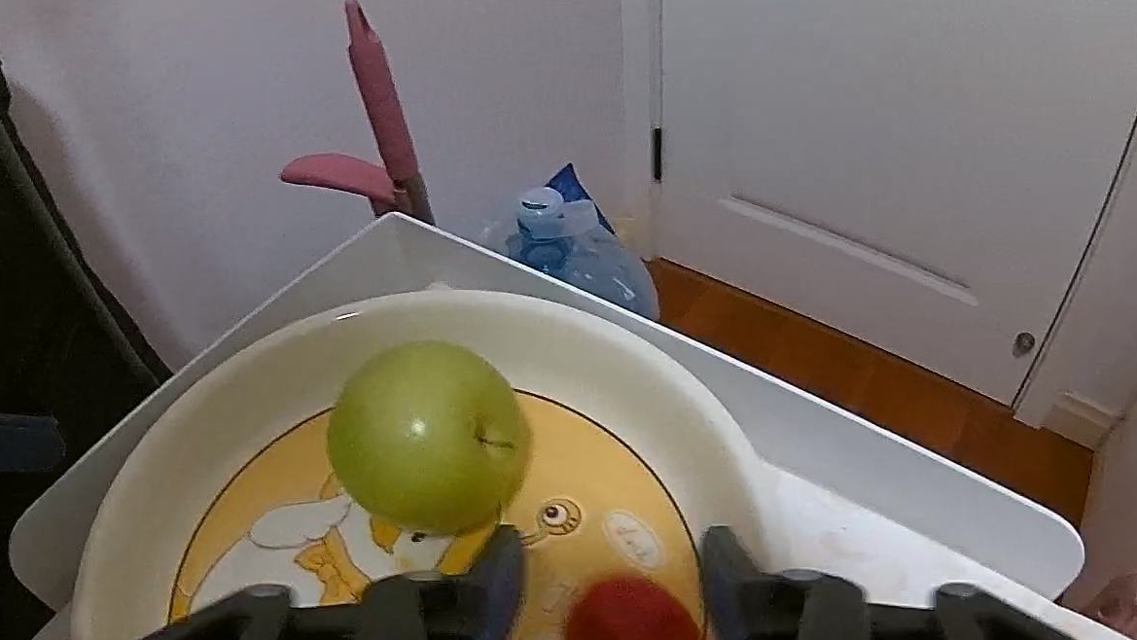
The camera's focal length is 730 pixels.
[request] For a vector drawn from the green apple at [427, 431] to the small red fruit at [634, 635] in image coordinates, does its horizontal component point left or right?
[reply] right
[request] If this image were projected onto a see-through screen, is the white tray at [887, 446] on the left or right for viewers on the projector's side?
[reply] right
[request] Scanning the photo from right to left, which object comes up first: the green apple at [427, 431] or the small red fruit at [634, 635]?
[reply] the small red fruit
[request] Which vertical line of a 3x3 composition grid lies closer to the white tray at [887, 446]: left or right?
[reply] right
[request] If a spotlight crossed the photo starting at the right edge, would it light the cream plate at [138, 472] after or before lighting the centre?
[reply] after
